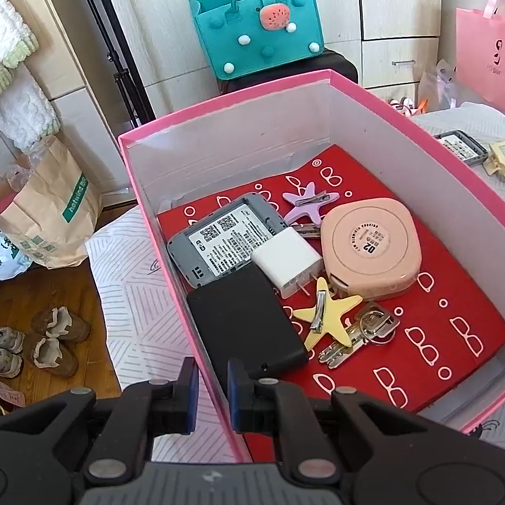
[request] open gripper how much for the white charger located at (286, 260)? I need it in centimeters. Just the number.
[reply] 4.1
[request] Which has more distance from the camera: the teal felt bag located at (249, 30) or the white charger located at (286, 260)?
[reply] teal felt bag
